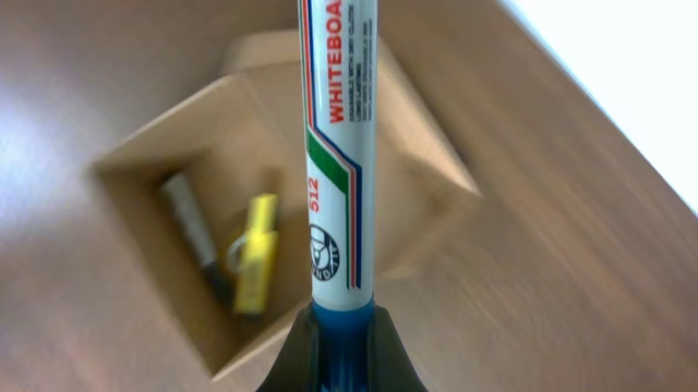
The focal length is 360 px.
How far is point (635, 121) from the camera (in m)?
0.359
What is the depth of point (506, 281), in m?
0.366
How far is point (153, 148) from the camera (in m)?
0.302
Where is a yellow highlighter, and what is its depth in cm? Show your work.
Location: (253, 267)
Opposite edges: (240, 314), (261, 194)
Span in the image = √((261 - 240)² + (314 - 194)²) = 122 px
Actual span ≈ 11.9 cm
Depth = focal length × actual span / span in the image = 360 × 11.9 / 122 = 35.1 cm
